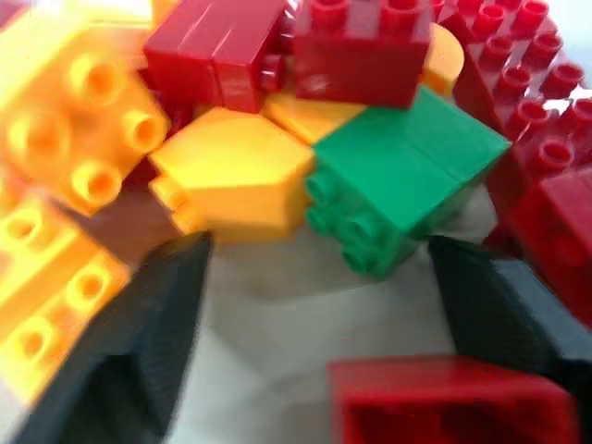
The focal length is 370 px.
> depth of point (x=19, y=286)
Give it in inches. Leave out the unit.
3.0
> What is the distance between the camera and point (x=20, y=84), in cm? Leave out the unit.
6.4
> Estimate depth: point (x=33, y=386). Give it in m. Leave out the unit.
0.076
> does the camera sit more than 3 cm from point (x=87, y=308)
Yep
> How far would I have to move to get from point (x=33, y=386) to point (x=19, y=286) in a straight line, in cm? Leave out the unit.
2.1
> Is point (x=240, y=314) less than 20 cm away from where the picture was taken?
Yep
